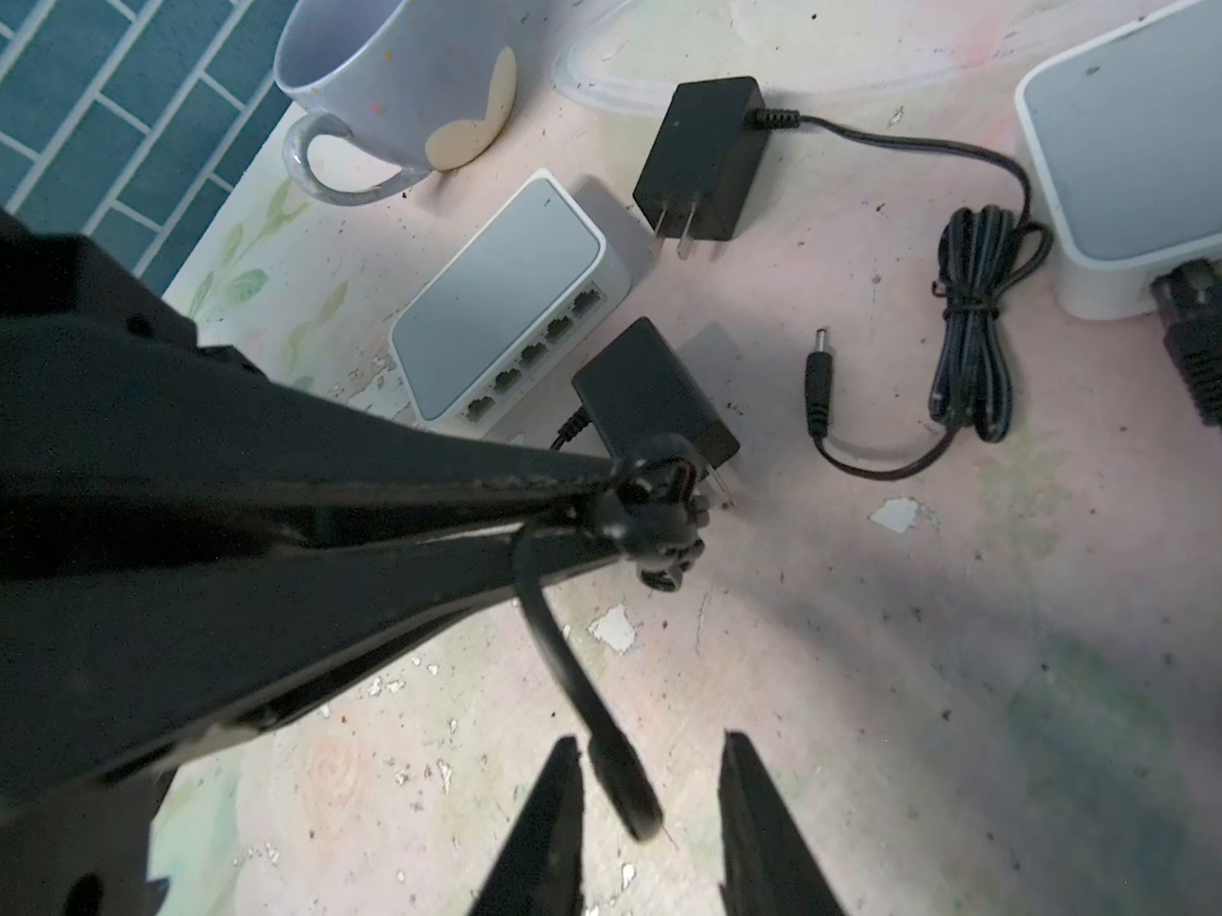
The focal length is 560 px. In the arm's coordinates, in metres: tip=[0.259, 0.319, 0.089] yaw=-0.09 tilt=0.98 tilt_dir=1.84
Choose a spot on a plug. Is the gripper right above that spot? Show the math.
Plug: at (624, 786)
Spot straight below the gripper: (763, 743)
Gap right in the picture ≈ 0.011 m (measured parallel to the ground, though from here the point appears left of the landing spot)
Gap up in the picture ≈ -0.001 m
Picture right, in the arm's axes = (cos(yaw), sin(yaw)) = (cos(-0.09), sin(-0.09)) = (0.996, -0.090)
Picture up, in the arm's axes = (-sin(yaw), cos(yaw)) = (0.090, 0.996)
Move = gap right × picture right + gap up × picture up = 0.011 × (0.996, -0.090) + (-0.001) × (0.090, 0.996) = (0.011, -0.002) m
New position = tip + move = (0.259, 0.319) + (0.011, -0.002) = (0.270, 0.317) m
Length of the move = √(0.011² + (-0.002)²) = 0.011 m
Lined up (within 0.02 m)? 0.011 < 0.02, so yes
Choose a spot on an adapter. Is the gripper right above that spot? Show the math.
Adapter: at (647, 391)
Spot straight below the gripper: (763, 743)
Gap right in the picture ≈ -0.021 m
Gap up in the picture ≈ 0.096 m
Picture right, in the arm's axes = (cos(yaw), sin(yaw)) = (cos(-0.09), sin(-0.09)) = (0.996, -0.090)
Picture up, in the arm's axes = (-sin(yaw), cos(yaw)) = (0.090, 0.996)
Move = gap right × picture right + gap up × picture up = -0.021 × (0.996, -0.090) + 0.096 × (0.090, 0.996) = (-0.012, 0.098) m
New position = tip + move = (0.259, 0.319) + (-0.012, 0.098) = (0.247, 0.417) m
Length of the move = √((-0.012)² + 0.098²) = 0.099 m
Lined up (within 0.02 m)? 0.099 ≥ 0.02, so no
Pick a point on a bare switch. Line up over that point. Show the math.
Bare switch: at (506, 302)
Spot straight below the gripper: (763, 743)
Gap right in the picture ≈ -0.086 m
Gap up in the picture ≈ 0.153 m
Picture right, in the arm's axes = (cos(yaw), sin(yaw)) = (cos(-0.09), sin(-0.09)) = (0.996, -0.090)
Picture up, in the arm's axes = (-sin(yaw), cos(yaw)) = (0.090, 0.996)
Move = gap right × picture right + gap up × picture up = -0.086 × (0.996, -0.090) + 0.153 × (0.090, 0.996) = (-0.072, 0.160) m
New position = tip + move = (0.259, 0.319) + (-0.072, 0.160) = (0.187, 0.479) m
Length of the move = √((-0.072)² + 0.160²) = 0.175 m
Lined up before the move (within 0.02 m)? 0.175 ≥ 0.02, so no
